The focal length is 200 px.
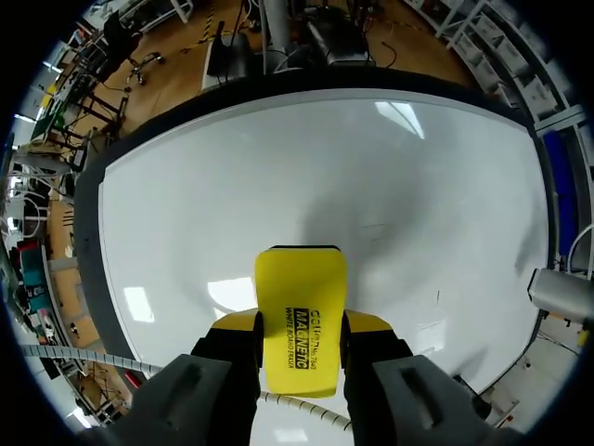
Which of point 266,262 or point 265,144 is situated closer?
point 266,262

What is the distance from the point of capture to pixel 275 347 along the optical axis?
9.4cm

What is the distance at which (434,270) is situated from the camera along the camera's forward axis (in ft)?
0.565

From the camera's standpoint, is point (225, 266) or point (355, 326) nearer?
point (355, 326)

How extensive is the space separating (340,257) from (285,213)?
9.3 cm

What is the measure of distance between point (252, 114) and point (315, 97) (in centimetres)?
6.9

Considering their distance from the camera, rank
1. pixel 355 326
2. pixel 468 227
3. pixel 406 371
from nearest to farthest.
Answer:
pixel 406 371
pixel 355 326
pixel 468 227

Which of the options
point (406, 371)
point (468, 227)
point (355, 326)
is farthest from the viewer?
point (468, 227)

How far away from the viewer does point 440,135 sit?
171mm

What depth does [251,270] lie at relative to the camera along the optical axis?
0.579 feet

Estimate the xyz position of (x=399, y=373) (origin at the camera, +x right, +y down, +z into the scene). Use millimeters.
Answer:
(31, 47, 43)

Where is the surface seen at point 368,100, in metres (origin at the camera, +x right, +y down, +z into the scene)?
(0.074, -0.139, 0.173)

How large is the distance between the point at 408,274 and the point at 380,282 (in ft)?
0.108

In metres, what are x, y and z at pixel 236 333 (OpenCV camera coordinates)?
(-0.029, 0.046, 0.074)

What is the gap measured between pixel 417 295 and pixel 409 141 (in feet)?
0.540

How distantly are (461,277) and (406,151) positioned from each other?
6.34 inches

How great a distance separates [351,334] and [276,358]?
1.95 inches

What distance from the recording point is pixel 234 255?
0.177 m

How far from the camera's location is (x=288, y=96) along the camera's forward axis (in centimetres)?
17.6

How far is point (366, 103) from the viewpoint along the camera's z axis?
0.174 m

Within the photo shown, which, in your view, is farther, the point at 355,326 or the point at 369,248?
the point at 369,248

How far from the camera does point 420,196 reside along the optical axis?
0.566 ft

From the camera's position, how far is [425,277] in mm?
172
